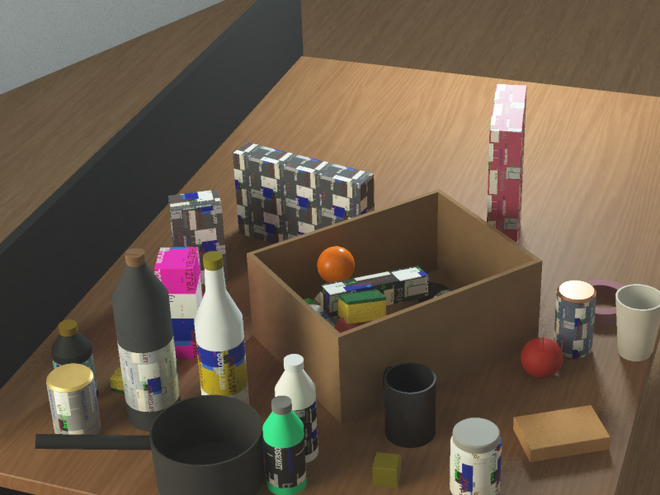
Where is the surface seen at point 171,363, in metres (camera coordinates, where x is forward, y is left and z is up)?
(2.196, 0.251, -0.183)

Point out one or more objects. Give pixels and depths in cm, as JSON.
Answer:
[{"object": "jar", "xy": [475, 458], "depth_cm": 201.3}, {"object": "cup", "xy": [637, 320], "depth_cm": 230.1}]

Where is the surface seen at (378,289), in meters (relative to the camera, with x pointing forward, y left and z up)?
(2.302, -0.080, -0.069)

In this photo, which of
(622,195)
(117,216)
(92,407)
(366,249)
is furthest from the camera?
(622,195)

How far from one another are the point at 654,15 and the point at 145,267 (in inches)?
159.10

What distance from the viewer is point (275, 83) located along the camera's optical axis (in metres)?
3.35

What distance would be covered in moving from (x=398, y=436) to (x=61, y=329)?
56.8 cm

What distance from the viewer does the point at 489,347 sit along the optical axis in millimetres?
2346

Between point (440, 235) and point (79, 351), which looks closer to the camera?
point (79, 351)

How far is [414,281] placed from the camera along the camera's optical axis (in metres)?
2.33

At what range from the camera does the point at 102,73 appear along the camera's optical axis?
537.3 centimetres

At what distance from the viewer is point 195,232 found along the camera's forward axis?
2.54 metres

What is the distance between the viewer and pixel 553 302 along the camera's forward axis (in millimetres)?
2516

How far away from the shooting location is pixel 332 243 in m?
2.45

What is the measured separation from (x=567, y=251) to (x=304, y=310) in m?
0.67

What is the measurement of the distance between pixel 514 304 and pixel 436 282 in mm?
274

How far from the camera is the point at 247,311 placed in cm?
252.4

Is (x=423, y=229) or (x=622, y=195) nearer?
(x=423, y=229)
